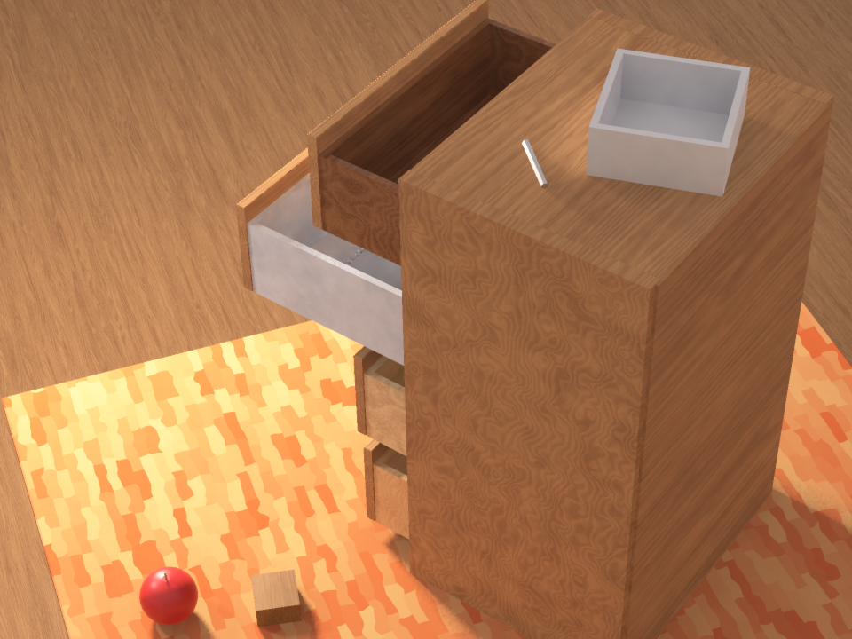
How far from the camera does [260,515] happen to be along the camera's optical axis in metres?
2.350

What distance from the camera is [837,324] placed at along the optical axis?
12.541ft

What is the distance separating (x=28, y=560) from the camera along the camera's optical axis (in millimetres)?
3398

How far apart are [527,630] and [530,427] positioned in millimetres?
327

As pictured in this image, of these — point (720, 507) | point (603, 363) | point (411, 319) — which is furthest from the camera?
point (720, 507)

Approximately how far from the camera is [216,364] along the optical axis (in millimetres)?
2548

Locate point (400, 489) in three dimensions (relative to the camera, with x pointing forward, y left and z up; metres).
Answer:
(2.244, 0.029, -0.198)

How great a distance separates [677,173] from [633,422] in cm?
24.5

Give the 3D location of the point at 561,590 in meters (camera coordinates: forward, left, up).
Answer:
(2.113, -0.148, -0.297)

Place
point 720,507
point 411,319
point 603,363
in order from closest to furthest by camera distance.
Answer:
point 603,363
point 411,319
point 720,507

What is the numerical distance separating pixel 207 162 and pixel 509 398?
2.371m

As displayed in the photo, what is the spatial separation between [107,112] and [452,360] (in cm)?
255.2

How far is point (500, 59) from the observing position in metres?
2.179

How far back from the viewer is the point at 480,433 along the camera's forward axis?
203.8cm

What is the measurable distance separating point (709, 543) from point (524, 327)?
476 mm

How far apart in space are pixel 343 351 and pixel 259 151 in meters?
1.771

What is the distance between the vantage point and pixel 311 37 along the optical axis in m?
4.591

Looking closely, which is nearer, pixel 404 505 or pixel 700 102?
pixel 700 102

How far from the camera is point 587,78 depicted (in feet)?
6.571

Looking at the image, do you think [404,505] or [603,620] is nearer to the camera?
[603,620]

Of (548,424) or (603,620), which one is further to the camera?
(603,620)

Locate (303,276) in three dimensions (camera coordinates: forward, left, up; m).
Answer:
(2.119, 0.134, 0.047)

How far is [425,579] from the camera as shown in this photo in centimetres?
226.8
